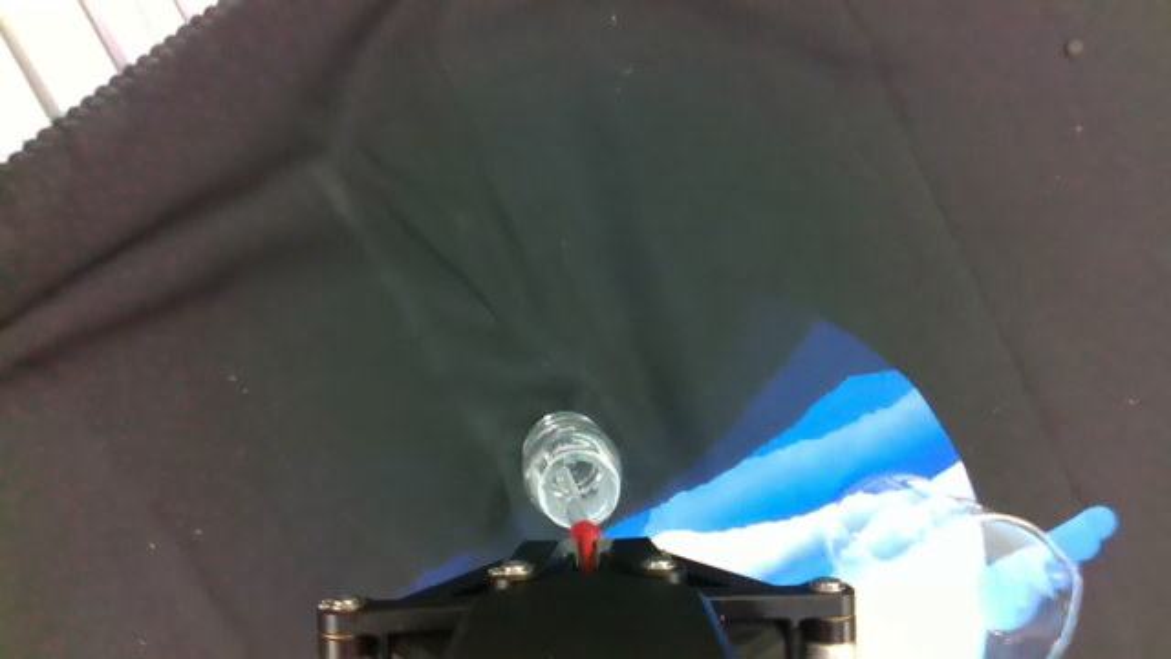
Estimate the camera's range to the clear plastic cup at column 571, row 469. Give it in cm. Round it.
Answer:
approx. 37 centimetres
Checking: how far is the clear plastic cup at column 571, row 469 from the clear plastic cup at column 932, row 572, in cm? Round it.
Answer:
approx. 23 centimetres
